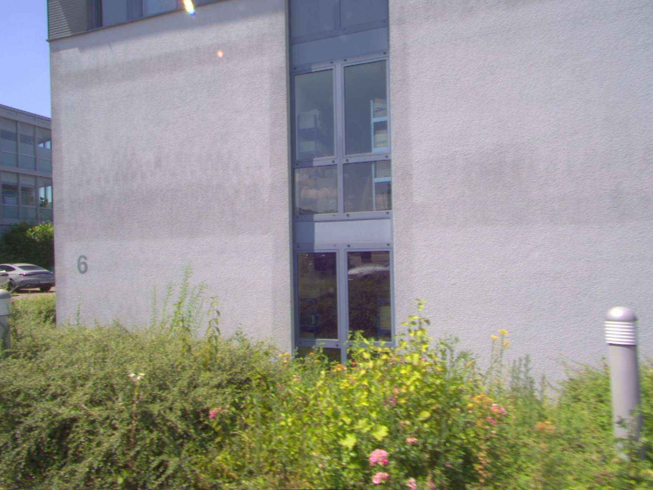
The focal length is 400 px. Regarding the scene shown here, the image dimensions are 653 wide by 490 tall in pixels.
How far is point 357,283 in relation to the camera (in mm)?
11139

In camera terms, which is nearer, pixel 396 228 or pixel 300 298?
pixel 396 228

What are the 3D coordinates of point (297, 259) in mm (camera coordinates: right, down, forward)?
(-532, 254, 7491)

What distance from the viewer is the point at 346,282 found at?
23.6 ft

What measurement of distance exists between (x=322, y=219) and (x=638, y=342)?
510 cm

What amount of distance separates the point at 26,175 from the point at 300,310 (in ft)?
101

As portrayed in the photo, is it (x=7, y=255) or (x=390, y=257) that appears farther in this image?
(x=7, y=255)

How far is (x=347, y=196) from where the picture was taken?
26.6 feet

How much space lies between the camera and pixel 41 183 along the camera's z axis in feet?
97.6

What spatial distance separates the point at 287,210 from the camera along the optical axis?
7.40 meters

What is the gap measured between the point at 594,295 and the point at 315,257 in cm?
515

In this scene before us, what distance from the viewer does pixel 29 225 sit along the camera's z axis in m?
26.2

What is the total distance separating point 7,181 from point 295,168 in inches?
1255

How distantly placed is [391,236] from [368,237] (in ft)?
1.30

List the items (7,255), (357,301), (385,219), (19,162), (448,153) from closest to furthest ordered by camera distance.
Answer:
(448,153) → (385,219) → (357,301) → (7,255) → (19,162)

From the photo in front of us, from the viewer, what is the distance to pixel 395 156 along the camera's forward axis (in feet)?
22.3

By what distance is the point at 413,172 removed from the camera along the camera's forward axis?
6721 millimetres

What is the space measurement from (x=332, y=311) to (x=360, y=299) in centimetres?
309

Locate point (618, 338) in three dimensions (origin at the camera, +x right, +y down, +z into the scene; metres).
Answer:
(4.21, 1.30, 5.85)

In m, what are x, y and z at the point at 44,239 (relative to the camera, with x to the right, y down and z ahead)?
(-18.47, -0.36, 25.89)

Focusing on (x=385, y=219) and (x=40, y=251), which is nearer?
(x=385, y=219)

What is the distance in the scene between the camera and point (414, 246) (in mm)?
6734

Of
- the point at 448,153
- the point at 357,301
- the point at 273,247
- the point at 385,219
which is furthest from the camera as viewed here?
the point at 357,301
